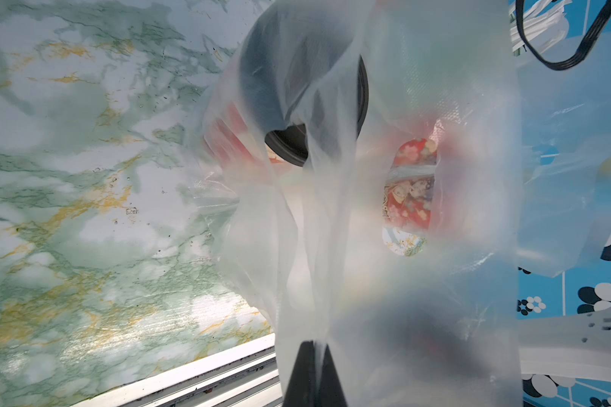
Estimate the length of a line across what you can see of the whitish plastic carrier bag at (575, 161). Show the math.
Physical span: about 17.5 cm
Opposite edges: (575, 66), (576, 265)
Span in pixels = sqrt((576 - 575)^2 + (265 - 66)^2) = 199 px
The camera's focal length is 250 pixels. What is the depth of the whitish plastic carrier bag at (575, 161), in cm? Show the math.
Distance = focal length * physical span / span in pixels = 250 * 17.5 / 199 = 22.0 cm
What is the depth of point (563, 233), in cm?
22.4
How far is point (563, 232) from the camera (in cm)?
22.4
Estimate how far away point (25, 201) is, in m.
0.204
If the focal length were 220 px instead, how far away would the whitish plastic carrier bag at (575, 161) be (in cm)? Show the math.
Distance = focal length * physical span / span in pixels = 220 * 17.5 / 199 = 19.3 cm
